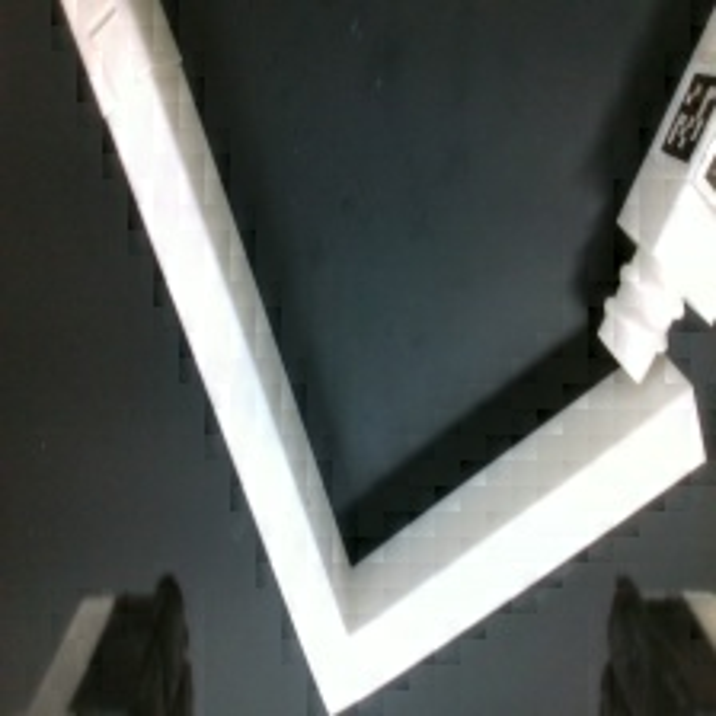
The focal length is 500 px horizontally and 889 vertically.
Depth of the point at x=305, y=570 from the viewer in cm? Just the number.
21.7

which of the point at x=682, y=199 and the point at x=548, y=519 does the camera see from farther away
point at x=548, y=519

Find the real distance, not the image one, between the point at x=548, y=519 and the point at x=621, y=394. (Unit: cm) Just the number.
4.3

